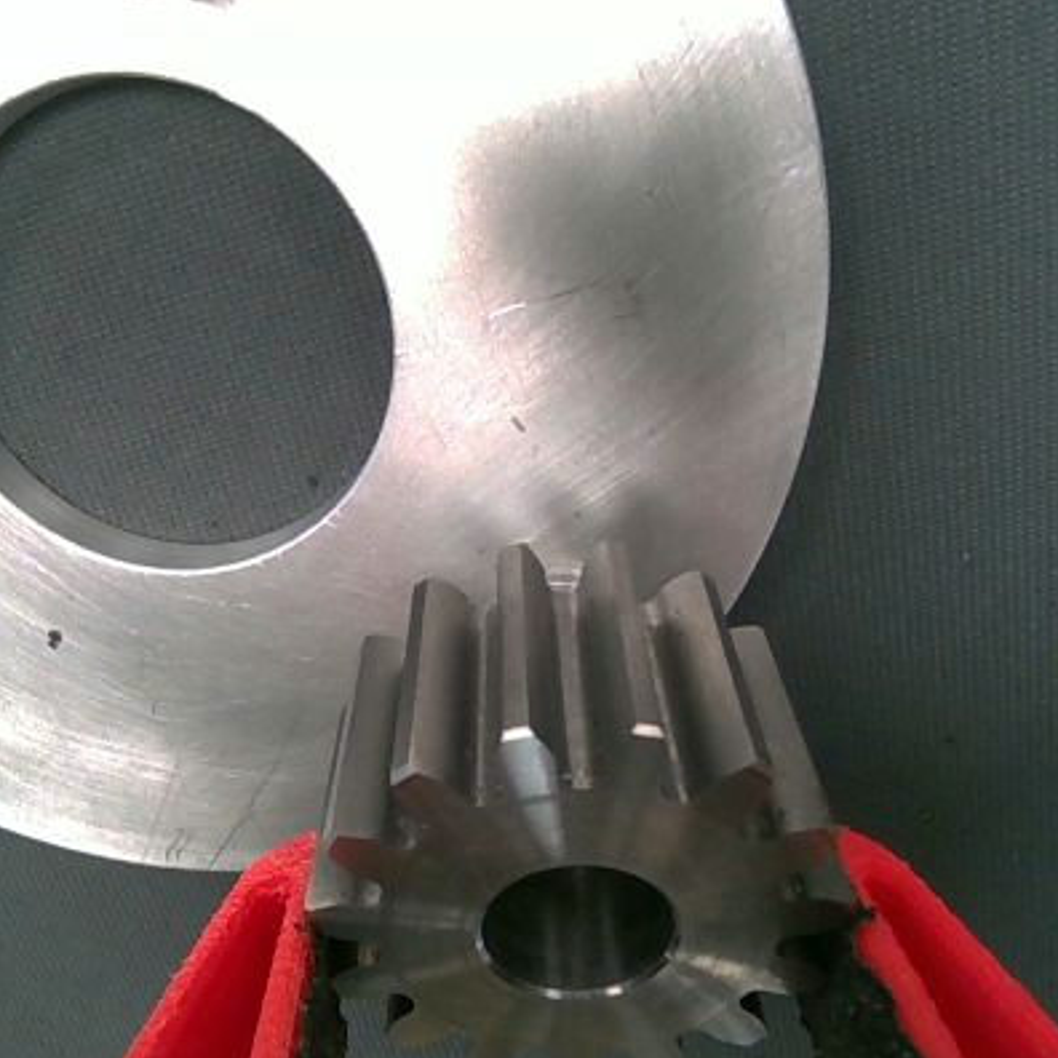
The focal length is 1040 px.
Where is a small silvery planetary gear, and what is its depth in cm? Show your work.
Location: (575, 858)
Endpoints: (313, 915), (798, 733)
Size in pixels = √((798 − 313)² + (915 − 733)²) = 518 px
True size ≈ 4.0 cm
Depth = focal length × true size / size in pixels = 1040 × 4.0 / 518 = 8.0 cm
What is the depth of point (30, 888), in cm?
14.4
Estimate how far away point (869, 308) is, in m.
0.106
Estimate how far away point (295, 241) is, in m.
0.104
